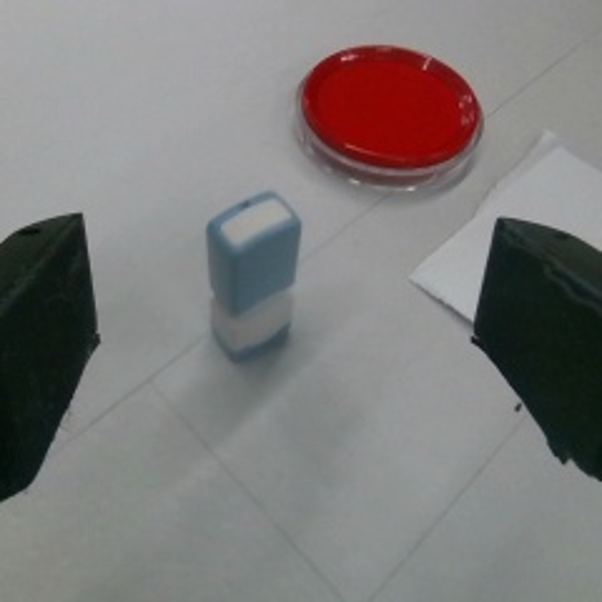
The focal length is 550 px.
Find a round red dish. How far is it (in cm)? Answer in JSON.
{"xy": [392, 119], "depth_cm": 22.8}
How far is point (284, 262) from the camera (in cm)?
15.0
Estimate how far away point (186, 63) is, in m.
0.26
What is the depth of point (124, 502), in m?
0.16
